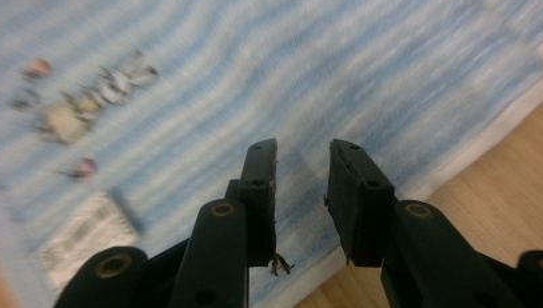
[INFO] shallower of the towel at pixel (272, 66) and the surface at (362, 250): the surface at (362, 250)
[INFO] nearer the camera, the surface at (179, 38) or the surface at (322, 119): the surface at (322, 119)
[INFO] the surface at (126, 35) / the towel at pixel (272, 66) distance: 0.083 metres
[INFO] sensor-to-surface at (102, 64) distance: 0.151 metres
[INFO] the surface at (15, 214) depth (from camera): 0.132 metres
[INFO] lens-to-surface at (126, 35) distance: 0.154 metres
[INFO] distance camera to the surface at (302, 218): 0.110 metres
